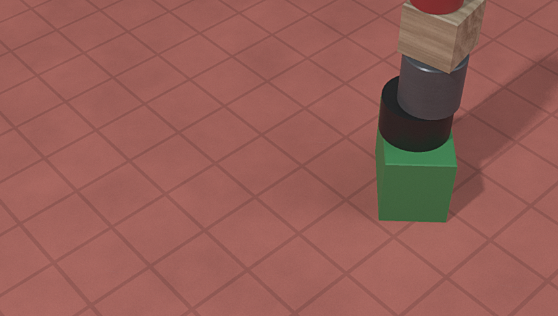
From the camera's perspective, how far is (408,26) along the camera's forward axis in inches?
16.86

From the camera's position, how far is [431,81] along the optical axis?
0.44 meters

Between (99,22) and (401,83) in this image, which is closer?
(401,83)

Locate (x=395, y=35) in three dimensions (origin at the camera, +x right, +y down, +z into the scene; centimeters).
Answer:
(9.5, -10.0, 64.6)

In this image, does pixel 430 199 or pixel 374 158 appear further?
pixel 374 158

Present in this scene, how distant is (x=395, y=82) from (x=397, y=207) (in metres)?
0.08

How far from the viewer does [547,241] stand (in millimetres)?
492

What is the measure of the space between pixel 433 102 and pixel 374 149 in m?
0.11

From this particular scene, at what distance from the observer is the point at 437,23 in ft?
1.36

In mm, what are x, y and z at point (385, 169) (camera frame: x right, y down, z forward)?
(64, 7, 472)

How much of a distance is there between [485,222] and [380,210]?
0.07 meters

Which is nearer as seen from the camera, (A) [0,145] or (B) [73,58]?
(A) [0,145]

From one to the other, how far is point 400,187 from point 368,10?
0.776ft

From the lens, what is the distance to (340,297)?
0.47 m

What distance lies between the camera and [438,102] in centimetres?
44.8

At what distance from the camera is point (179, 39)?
2.117 ft

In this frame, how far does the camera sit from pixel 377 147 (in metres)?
0.53
